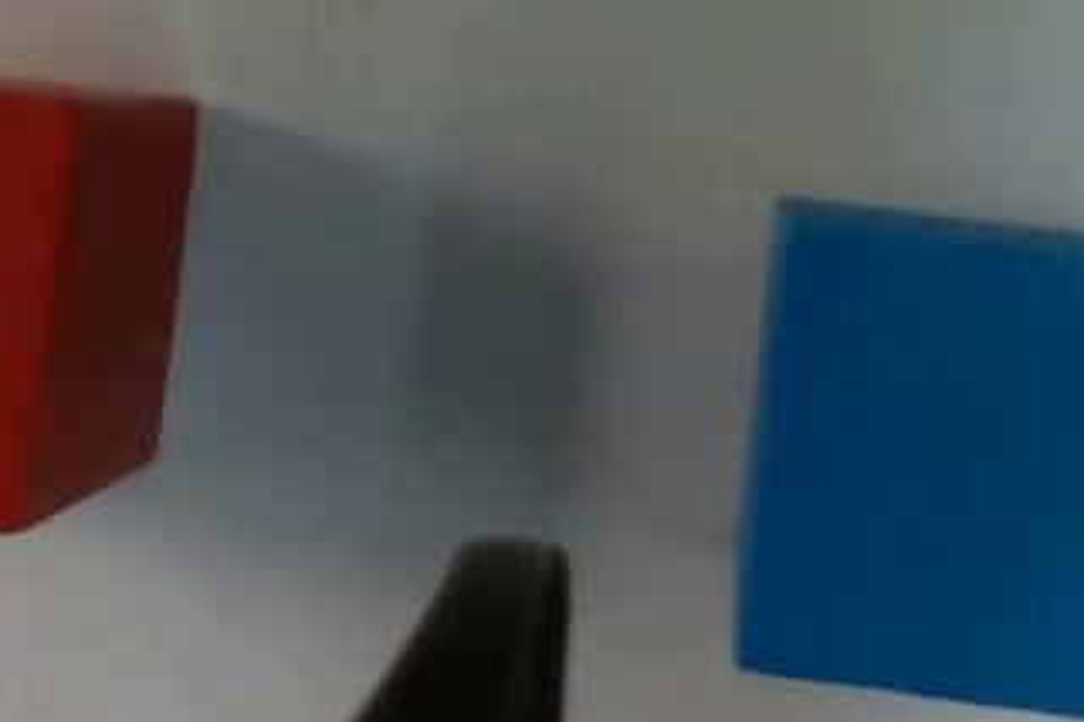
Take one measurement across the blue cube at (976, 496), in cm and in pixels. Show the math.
Real size ≈ 5.1 cm
Edge pixels: (953, 696), (1008, 228)
Apparent size = √((1008 - 953)² + (696 - 228)²) = 471 px
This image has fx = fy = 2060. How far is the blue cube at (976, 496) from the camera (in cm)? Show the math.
Distance = focal length · real size / apparent size = 2060 · 5.1 / 471 = 22.3 cm
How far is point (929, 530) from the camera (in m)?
0.23
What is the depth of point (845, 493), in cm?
22.6
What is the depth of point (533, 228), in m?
0.28
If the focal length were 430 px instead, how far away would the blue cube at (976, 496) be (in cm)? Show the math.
Distance = focal length · real size / apparent size = 430 · 5.1 / 471 = 4.7 cm
